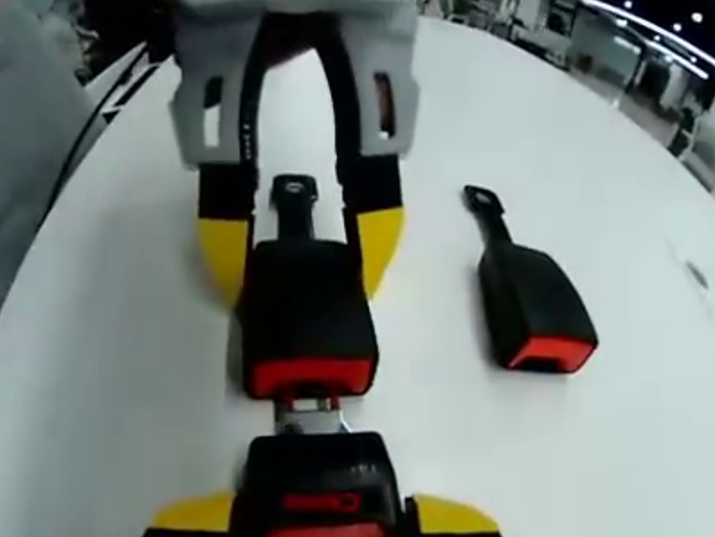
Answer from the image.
Q1. Hey, which is nearer the camera, the spot at x=18, y=204 or the spot at x=74, y=296? Return JSON.
A1. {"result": "spot at x=74, y=296"}

Q2. Is the separation between the spot at x=328, y=199 and the camera under 40 centimetres? Return JSON.
A2. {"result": true}

Q3. For this image, determine the depth of the spot at x=334, y=343. Use cm. Return JSON.
A3. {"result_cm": 13.3}

